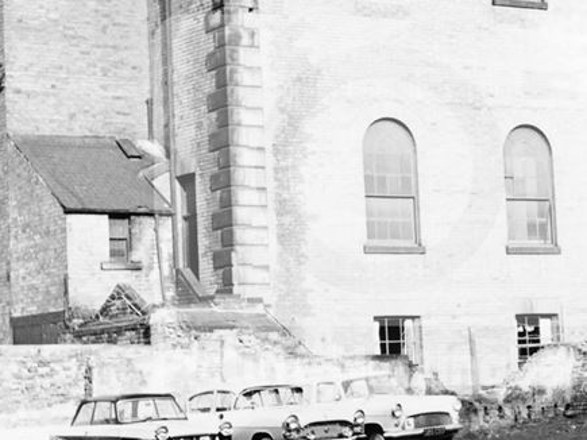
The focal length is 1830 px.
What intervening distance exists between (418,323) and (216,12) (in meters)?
6.62

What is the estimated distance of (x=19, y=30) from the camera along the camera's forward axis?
107 ft

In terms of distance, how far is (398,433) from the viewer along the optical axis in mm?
26300

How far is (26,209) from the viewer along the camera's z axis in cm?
3181

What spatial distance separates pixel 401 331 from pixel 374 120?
3.81m

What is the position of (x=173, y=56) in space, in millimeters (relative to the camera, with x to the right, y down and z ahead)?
(-2159, -2951, 33019)

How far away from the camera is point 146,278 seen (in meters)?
31.3

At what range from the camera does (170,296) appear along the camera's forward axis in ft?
104

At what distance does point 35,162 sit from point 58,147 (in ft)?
2.45

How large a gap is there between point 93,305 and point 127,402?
5.56 m

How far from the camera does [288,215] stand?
104 feet

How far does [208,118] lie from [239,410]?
784 centimetres

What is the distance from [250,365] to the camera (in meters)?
28.8

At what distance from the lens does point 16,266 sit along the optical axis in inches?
1261

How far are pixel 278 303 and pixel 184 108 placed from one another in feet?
13.1

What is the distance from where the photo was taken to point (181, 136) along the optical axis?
1289 inches

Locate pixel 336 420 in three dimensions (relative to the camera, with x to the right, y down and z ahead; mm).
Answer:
(607, 2808, 25727)

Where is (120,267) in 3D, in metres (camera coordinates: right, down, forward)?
(-2.90, 0.80, 30.95)
